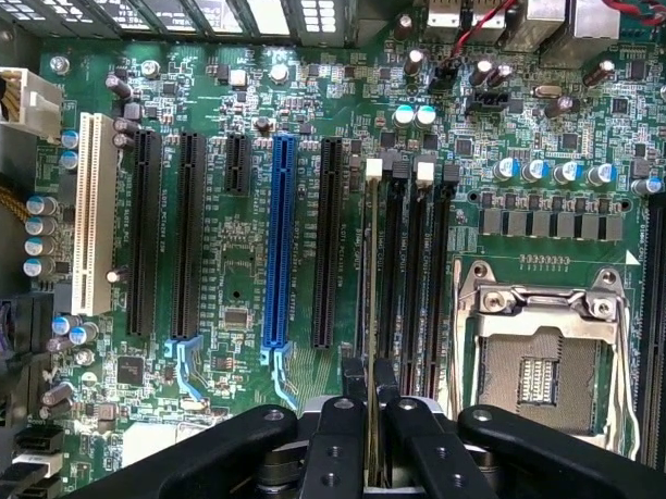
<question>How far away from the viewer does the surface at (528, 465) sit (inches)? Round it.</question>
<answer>4</answer>
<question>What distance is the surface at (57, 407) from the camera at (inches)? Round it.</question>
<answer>7</answer>
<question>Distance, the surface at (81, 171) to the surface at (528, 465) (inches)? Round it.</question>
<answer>7</answer>
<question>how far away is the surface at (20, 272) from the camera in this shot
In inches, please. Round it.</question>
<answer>7</answer>
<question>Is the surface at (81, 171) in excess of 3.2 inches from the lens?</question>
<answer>Yes</answer>
